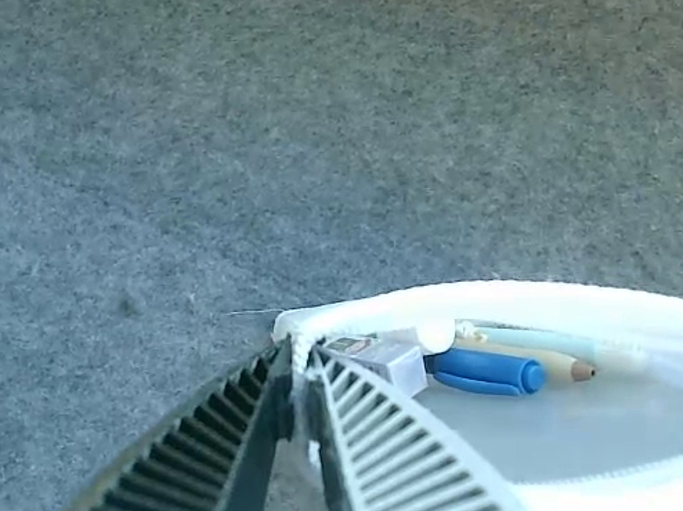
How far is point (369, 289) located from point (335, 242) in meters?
0.031

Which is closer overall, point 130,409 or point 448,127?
point 130,409

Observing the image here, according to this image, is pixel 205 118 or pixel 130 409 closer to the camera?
pixel 130 409

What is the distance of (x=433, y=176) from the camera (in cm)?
33.7

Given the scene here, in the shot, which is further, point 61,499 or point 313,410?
point 61,499

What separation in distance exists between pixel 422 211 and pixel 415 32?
0.373 ft

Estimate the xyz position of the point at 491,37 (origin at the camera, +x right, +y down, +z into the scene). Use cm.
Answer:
(8.6, -12.5, 37.1)

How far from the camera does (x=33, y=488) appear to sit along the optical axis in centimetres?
27.1

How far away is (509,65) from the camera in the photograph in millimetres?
364

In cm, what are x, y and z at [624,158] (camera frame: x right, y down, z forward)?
(15.2, -5.2, 34.6)

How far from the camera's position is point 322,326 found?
146 mm

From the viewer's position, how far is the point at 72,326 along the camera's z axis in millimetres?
297

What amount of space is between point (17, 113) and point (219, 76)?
4.41 inches

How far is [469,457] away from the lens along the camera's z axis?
0.312ft

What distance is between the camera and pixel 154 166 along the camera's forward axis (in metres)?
0.331

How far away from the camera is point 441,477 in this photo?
3.65 inches

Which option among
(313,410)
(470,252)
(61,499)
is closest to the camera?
(313,410)

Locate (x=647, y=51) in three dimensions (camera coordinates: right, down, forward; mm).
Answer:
(174, -116, 371)

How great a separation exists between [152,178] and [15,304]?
9.3 cm

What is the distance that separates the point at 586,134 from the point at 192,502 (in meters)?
0.320

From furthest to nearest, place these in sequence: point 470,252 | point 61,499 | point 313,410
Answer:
1. point 470,252
2. point 61,499
3. point 313,410

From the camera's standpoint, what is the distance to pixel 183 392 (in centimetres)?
28.8

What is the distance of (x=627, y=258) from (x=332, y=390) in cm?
25.1
